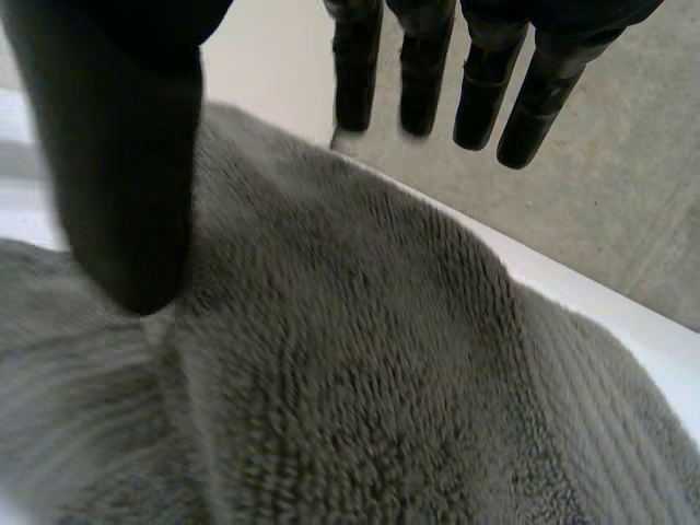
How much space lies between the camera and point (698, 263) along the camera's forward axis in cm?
46.7

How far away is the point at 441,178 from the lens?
2.284ft

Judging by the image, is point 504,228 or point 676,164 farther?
point 504,228

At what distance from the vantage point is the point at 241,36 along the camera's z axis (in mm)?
649

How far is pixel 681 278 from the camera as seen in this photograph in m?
0.48

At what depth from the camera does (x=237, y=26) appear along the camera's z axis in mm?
639

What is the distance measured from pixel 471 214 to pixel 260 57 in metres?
0.41

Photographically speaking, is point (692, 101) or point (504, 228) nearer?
point (692, 101)

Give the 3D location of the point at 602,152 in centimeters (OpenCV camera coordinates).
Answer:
(31.7, -13.2, 53.0)

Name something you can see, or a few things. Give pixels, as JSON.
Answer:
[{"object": "towel", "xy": [384, 361]}]

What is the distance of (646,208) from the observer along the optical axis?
499mm

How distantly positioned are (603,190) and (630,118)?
0.09 metres

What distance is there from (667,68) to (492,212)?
0.846ft

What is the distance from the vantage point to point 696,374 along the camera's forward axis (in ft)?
1.21

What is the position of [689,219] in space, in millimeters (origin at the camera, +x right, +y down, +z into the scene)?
(379, -44, 471)

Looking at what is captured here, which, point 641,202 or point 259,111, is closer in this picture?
point 641,202

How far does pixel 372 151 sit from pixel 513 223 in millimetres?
305

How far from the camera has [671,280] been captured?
1.591 feet
